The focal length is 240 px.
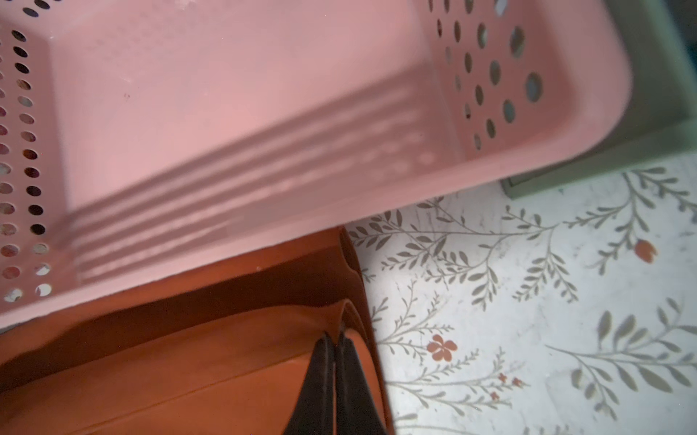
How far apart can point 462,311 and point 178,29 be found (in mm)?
274

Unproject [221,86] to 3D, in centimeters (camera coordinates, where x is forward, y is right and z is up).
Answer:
(17.2, -8.2, 8.4)

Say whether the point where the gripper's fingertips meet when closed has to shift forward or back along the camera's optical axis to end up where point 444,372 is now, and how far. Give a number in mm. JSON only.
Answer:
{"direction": "forward", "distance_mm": 46}

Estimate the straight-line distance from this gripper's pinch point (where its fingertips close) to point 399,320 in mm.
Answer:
66

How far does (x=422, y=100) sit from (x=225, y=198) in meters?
0.14

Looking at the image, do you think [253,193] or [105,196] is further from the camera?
[105,196]

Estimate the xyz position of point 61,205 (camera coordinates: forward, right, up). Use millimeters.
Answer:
(200, -228, 6)

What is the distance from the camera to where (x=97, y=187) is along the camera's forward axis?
7.78 inches

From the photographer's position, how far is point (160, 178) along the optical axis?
0.18 metres

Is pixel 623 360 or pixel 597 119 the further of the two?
pixel 623 360

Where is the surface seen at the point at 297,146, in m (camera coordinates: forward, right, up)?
(0.156, -0.027, 0.040)

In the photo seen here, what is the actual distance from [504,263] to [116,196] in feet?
0.91

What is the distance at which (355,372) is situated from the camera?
7.3cm

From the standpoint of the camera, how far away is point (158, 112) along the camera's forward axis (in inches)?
7.31

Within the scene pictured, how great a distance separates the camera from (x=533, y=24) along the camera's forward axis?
6.5 centimetres

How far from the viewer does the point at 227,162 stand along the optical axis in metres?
0.17

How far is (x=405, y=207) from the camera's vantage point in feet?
0.50

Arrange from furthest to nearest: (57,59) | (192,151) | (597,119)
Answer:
(57,59), (192,151), (597,119)

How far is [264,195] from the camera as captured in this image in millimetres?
160

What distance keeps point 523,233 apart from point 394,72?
0.371 ft

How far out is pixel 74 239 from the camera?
0.20 metres

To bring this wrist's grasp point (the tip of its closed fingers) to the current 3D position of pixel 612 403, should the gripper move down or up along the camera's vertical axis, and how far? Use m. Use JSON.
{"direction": "down", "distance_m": 0.038}

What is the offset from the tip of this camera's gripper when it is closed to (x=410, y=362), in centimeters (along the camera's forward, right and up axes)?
(5.1, 4.2, -3.2)

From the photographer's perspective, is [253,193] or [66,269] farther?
[66,269]

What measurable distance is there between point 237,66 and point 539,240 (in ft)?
0.71

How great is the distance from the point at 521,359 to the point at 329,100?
177 millimetres

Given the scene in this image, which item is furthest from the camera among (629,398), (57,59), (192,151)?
(57,59)
